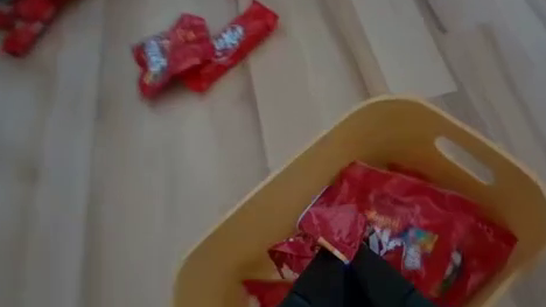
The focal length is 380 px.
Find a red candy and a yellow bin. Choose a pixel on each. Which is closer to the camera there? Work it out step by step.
Red candy: pixel (250, 28), depth ≈ 30.0 cm
Yellow bin: pixel (392, 130), depth ≈ 20.0 cm
Compare the depths: 20.0 < 30.0
Closer: yellow bin
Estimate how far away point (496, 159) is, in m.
0.17
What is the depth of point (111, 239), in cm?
25.8
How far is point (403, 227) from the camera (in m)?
0.19
